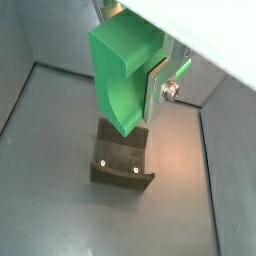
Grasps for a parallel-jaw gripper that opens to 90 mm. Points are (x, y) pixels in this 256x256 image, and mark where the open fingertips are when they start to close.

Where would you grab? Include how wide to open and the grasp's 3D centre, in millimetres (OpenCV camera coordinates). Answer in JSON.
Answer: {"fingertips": [[119, 167], [120, 193]], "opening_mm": 41, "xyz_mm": [-11, 78, 321]}

